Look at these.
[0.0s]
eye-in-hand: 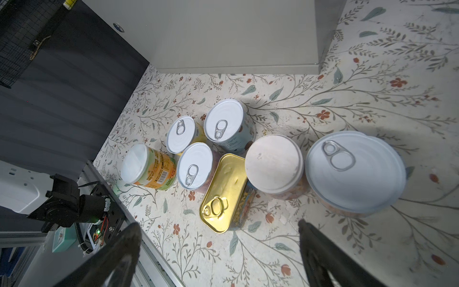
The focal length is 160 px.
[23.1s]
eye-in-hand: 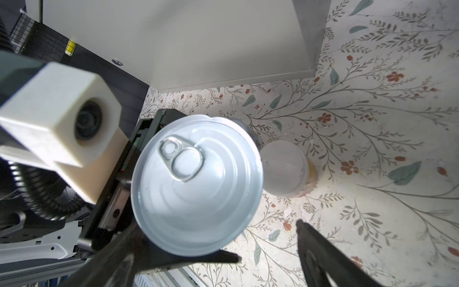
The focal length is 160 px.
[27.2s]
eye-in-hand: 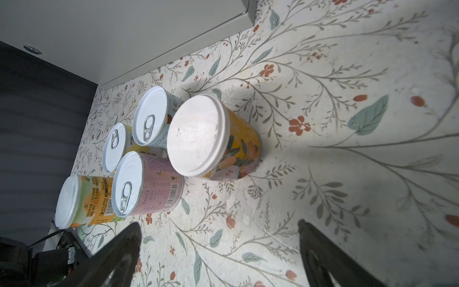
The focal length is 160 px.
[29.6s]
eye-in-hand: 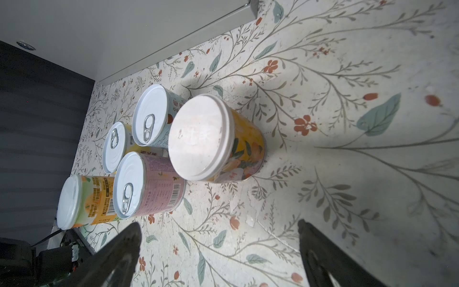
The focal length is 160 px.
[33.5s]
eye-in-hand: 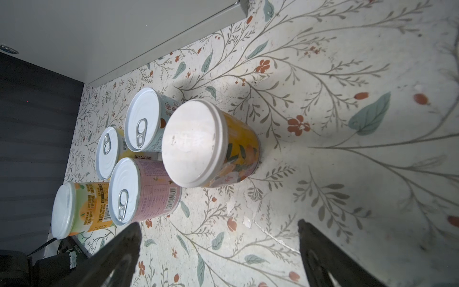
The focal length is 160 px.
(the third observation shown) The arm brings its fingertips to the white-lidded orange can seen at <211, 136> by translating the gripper 0.6 cm to the left, 3.8 cm up and 4.2 cm forward.
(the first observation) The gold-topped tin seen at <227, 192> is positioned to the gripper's right.
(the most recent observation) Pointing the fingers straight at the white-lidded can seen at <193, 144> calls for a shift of 1.9 cm to the left and 3.2 cm up.
